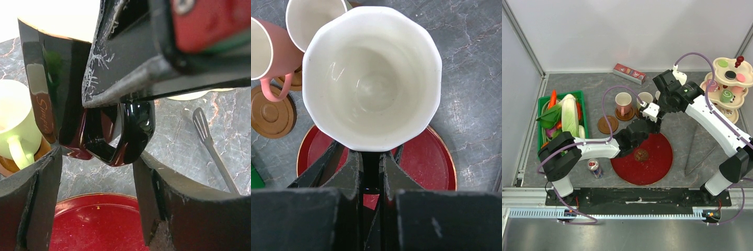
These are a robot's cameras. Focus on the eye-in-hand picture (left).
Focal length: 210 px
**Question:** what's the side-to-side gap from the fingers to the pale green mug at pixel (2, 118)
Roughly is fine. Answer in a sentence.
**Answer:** The left-right offset of the pale green mug at pixel (2, 118) with respect to the end effector is 13 cm left.

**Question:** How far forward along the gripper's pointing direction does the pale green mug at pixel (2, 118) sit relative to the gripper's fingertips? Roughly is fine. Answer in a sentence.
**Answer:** The forward offset of the pale green mug at pixel (2, 118) from the gripper's fingertips along the gripper's pointing direction is 11 cm.

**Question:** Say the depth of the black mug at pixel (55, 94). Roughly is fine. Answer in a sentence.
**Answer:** From the viewpoint of this photo, the black mug at pixel (55, 94) is 11 cm away.

